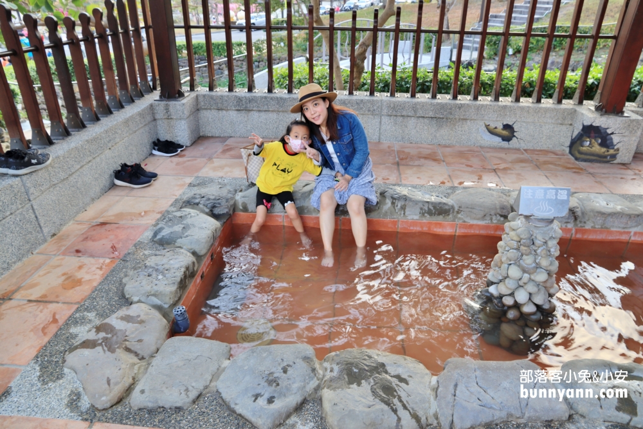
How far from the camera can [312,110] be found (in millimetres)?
3057

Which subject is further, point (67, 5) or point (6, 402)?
point (67, 5)

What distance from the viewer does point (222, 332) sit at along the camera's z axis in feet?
8.71

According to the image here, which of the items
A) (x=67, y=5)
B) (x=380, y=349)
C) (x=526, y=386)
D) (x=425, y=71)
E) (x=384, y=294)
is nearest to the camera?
(x=526, y=386)

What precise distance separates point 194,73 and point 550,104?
177 inches

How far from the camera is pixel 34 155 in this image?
3.19 meters

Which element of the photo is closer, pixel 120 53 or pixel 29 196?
pixel 29 196

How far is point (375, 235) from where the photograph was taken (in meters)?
3.71

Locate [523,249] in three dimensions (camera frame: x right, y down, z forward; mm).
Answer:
(1265, 217, 2643)

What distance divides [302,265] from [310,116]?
3.75 feet

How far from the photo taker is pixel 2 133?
20.5 ft

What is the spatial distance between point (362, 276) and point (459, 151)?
2.75 meters

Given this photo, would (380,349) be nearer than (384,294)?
Yes

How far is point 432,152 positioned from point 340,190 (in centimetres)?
224

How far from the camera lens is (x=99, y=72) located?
4.28m

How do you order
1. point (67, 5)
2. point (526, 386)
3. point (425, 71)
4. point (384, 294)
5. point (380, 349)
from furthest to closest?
point (425, 71) > point (67, 5) > point (384, 294) > point (380, 349) > point (526, 386)

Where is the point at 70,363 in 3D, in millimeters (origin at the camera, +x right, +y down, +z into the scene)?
(-1265, 749, 2129)

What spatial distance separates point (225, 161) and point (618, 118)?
4.43 meters

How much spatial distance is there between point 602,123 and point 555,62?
49.7 ft

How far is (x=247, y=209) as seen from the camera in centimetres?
383

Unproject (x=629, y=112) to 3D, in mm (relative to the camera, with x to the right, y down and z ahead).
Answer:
(3578, -1187, 4902)

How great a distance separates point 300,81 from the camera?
24.4 feet

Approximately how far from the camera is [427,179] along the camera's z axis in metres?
4.37
